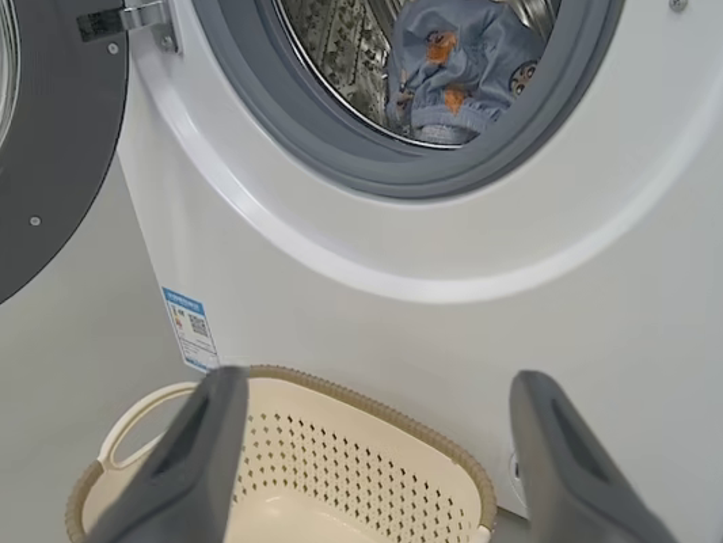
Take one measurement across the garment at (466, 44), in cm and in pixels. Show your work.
Real size ≈ 12.1 cm
Edge pixels: (400, 118), (502, 5)
Size in the image = √((502 - 400)² + (118 - 5)²) = 152 px
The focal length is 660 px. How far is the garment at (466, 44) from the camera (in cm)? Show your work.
Distance from the camera = focal length · real size / size in the image = 660 · 12.1 / 152 = 52.5 cm
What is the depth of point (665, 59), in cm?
33.6
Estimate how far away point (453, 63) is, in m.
0.530
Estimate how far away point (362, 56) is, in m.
0.723
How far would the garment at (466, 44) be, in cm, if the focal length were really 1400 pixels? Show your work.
Distance from the camera = focal length · real size / size in the image = 1400 · 12.1 / 152 = 111.4 cm
